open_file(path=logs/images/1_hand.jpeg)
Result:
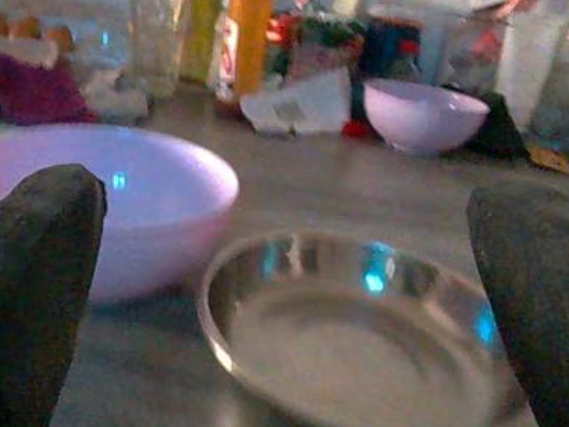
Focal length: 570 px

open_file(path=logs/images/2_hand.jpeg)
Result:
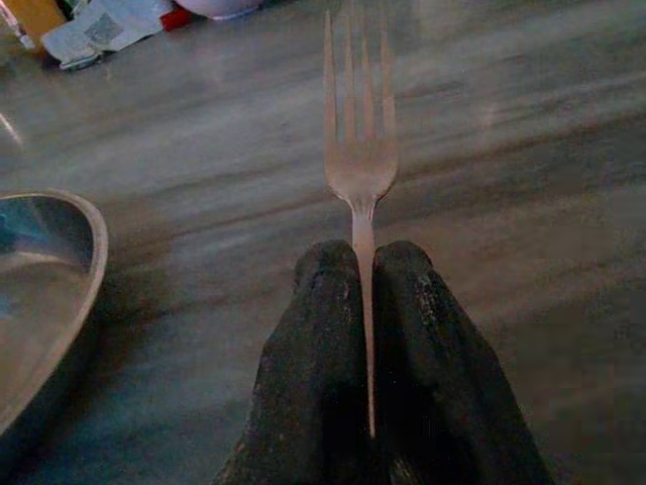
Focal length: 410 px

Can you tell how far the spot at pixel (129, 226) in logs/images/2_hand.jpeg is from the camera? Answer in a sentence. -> The distance from the camera to the spot at pixel (129, 226) in logs/images/2_hand.jpeg is 0.191 m.
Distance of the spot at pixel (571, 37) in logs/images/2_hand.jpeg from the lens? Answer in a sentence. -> The spot at pixel (571, 37) in logs/images/2_hand.jpeg appears at a camera distance of 0.227 m.
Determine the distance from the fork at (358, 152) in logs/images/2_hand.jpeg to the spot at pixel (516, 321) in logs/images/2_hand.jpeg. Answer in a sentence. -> The actual distance between the fork at (358, 152) in logs/images/2_hand.jpeg and the spot at pixel (516, 321) in logs/images/2_hand.jpeg is close to 0.070 m.
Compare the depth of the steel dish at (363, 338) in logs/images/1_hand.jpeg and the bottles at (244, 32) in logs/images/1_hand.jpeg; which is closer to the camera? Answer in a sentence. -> Between the steel dish at (363, 338) in logs/images/1_hand.jpeg and the bottles at (244, 32) in logs/images/1_hand.jpeg, the one closer to the camera is the steel dish.
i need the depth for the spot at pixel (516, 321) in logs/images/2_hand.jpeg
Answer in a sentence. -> The estimated depth of the spot at pixel (516, 321) in logs/images/2_hand.jpeg from the camera is 0.112 m.
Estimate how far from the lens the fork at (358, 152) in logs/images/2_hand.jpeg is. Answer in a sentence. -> The camera is separated from the fork at (358, 152) in logs/images/2_hand.jpeg by 0.136 m.
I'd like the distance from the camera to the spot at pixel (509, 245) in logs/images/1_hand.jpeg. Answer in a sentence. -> The z-distance from the camera to the spot at pixel (509, 245) in logs/images/1_hand.jpeg is 0.091 m.
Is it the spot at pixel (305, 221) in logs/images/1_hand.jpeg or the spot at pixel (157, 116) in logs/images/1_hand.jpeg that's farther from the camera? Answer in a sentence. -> Between the spot at pixel (157, 116) in logs/images/1_hand.jpeg and the spot at pixel (305, 221) in logs/images/1_hand.jpeg, the one that lies farther from the camera is the spot at pixel (157, 116) in logs/images/1_hand.jpeg.
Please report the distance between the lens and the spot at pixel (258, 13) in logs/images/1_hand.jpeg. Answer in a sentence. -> The spot at pixel (258, 13) in logs/images/1_hand.jpeg has a depth from the camera of 0.617 m.
